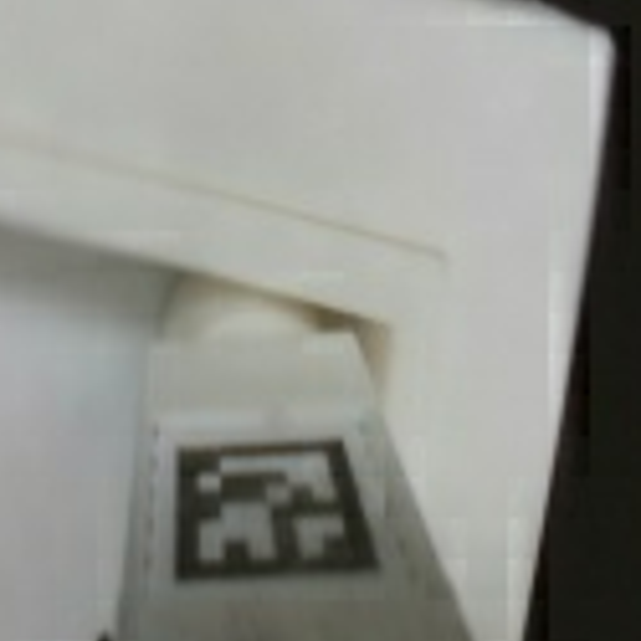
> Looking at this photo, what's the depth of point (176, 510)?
3.3 in
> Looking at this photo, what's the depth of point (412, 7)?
4.5 in
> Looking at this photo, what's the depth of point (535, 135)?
4.7 in
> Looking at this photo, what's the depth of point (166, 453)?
3.5 in
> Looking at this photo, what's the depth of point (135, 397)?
5.8 in
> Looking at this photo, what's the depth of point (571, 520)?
6.4 in
